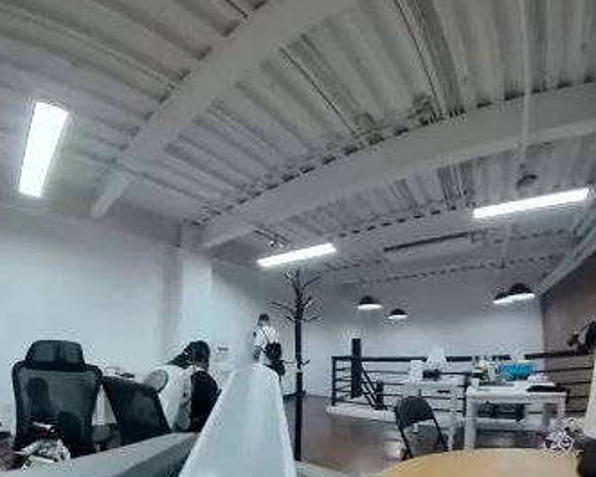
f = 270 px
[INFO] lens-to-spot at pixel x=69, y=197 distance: 8.5 ft.
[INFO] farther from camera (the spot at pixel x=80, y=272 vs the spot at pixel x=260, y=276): The spot at pixel x=260, y=276.
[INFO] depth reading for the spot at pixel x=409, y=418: 4.9 ft.
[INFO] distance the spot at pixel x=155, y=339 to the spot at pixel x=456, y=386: 12.0 ft.
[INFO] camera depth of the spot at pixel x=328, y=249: 11.4 ft.
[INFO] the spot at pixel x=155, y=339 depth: 10.2 ft.
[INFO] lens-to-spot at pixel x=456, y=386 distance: 7.9 ft.
